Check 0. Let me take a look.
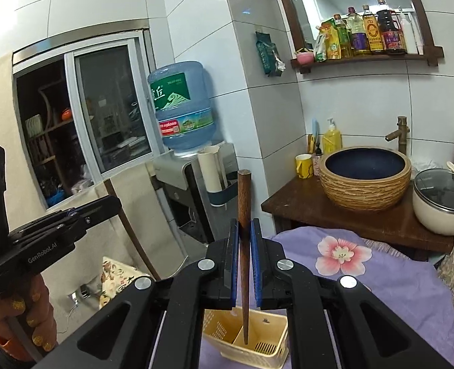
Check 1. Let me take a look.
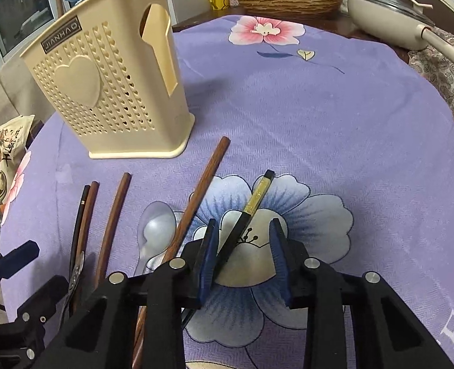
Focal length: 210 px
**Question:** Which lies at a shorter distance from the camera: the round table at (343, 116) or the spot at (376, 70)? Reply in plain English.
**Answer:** That would be the round table at (343, 116).

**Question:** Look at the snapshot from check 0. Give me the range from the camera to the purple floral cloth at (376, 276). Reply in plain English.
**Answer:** About 366 mm from the camera.

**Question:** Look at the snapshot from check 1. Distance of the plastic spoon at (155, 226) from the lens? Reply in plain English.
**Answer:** 151 mm or so.

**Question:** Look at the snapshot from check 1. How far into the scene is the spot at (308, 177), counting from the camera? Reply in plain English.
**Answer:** The depth is 151 mm.

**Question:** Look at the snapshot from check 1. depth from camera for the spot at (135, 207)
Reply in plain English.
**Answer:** Roughly 163 mm from the viewpoint.

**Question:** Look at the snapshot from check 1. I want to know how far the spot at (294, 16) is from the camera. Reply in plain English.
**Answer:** It's about 423 mm away.

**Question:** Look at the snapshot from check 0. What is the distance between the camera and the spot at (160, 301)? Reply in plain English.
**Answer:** The camera is 67 mm from the spot at (160, 301).

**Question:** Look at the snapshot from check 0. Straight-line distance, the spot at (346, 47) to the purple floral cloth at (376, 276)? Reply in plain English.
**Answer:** About 866 mm, straight-line.

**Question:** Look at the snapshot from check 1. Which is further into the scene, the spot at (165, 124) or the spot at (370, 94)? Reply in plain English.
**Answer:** It's the spot at (370, 94).

